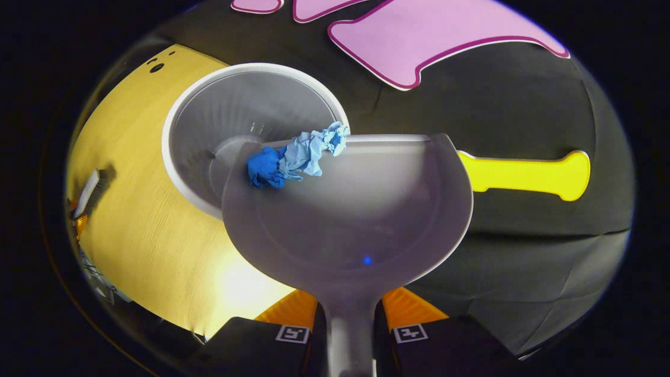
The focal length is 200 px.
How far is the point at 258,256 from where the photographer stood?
0.120 meters

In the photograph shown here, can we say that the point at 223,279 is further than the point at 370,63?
Yes

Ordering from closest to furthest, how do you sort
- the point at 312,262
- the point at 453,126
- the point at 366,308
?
1. the point at 366,308
2. the point at 312,262
3. the point at 453,126

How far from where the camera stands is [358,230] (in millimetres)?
158

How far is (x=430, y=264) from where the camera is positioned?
105 millimetres

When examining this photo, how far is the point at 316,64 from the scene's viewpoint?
224 millimetres

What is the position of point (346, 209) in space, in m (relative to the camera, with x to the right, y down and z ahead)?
(0.010, 0.021, 0.167)

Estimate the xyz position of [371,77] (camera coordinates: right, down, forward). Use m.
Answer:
(0.047, -0.171, 0.213)

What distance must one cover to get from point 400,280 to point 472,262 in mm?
628

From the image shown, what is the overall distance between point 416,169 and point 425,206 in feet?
0.138

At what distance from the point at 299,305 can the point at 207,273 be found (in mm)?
294

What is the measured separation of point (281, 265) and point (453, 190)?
6.02 inches

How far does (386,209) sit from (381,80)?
193 mm

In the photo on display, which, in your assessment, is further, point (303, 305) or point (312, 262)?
point (312, 262)

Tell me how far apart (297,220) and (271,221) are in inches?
0.94

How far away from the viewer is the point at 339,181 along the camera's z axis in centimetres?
17.7

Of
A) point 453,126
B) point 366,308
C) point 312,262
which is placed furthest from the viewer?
point 453,126

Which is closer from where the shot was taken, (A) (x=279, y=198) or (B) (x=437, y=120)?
(A) (x=279, y=198)

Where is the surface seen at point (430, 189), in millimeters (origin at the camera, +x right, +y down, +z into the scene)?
(88, 0, 161)

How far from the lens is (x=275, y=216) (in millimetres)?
163

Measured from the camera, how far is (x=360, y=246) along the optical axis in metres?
0.150

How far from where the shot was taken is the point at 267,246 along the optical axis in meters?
0.138

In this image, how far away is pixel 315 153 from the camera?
6.84 inches
